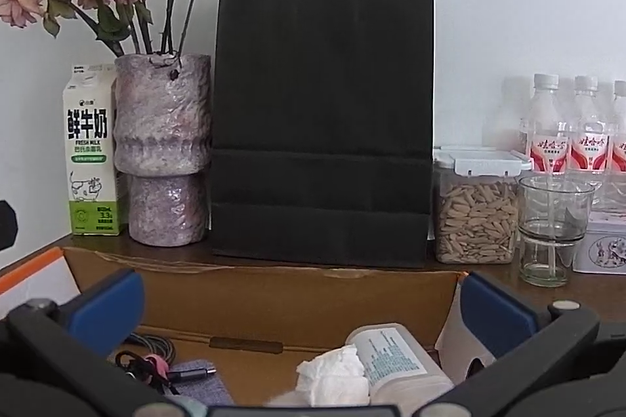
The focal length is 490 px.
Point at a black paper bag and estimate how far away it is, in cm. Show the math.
Location: (323, 91)
Edge pixels: (214, 82), (432, 89)
Apparent size = √((432 − 214)² + (89 − 82)²) = 218 px
Physical size ≈ 24.5 cm
Depth = focal length × physical size ÷ apparent size = 490 × 24.5 ÷ 218 = 55.1 cm
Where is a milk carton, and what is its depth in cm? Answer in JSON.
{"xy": [97, 186], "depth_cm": 61.5}
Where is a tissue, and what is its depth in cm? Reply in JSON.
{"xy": [334, 378], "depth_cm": 21.8}
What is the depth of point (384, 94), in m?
0.519
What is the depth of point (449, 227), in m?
0.534
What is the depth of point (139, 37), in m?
0.576
